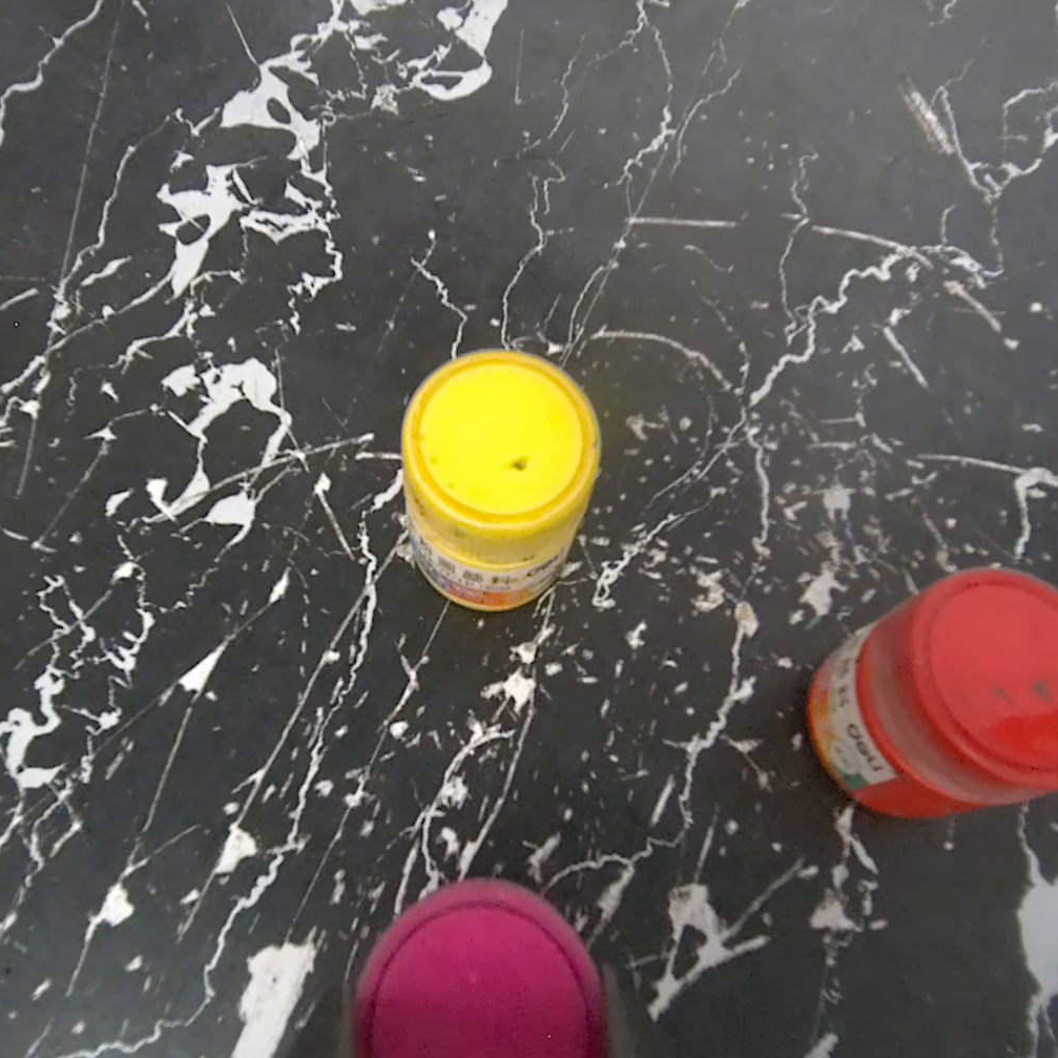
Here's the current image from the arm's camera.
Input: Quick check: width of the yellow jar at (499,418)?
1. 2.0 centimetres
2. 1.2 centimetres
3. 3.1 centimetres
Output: 3
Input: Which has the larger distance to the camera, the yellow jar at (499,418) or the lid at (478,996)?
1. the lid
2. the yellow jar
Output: 2
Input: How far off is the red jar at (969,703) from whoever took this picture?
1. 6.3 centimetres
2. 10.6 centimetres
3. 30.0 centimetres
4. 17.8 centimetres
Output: 2
